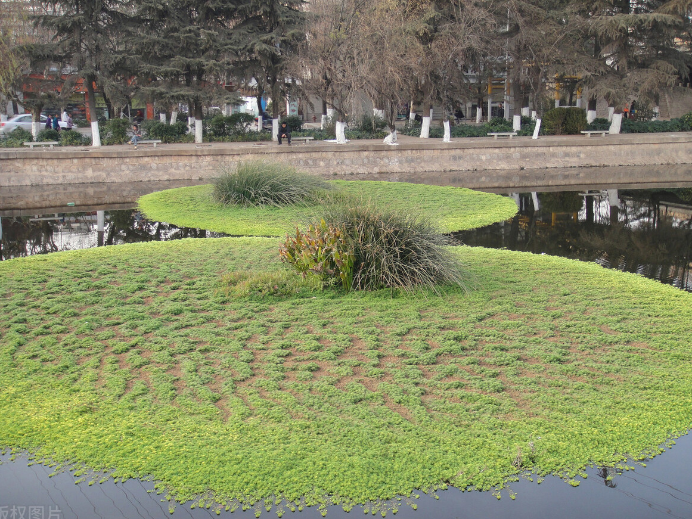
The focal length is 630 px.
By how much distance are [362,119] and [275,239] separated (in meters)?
21.5

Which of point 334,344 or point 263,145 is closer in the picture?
point 334,344

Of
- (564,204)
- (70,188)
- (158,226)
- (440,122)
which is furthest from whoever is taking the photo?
(440,122)

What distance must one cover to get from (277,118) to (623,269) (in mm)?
21160

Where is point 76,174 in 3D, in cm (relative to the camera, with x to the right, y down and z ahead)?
(-901, -283, 2113)

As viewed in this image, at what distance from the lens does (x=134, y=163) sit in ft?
71.2

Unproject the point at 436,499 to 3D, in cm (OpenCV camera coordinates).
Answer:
(57, 151, 396)

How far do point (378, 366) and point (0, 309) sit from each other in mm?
4536

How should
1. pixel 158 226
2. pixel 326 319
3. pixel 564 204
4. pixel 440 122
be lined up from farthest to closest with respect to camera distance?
pixel 440 122 > pixel 564 204 > pixel 158 226 > pixel 326 319

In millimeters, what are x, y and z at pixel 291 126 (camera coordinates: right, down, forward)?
(-2665, -6528, 31029)

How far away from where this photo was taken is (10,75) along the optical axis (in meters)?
21.4

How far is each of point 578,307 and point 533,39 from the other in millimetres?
22666

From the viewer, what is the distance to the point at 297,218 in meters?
12.9

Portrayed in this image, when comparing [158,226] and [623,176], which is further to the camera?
[623,176]

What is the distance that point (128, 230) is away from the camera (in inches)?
514

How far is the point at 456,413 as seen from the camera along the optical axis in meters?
4.87

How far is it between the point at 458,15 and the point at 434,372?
24.4 meters

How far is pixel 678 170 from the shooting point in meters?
23.7

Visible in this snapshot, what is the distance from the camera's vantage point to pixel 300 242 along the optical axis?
7.95 m

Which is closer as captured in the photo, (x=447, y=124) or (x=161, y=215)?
(x=161, y=215)

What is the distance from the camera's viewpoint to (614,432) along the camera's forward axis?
4605 mm

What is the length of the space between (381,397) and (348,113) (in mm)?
21809

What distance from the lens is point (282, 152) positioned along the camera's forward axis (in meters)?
22.8
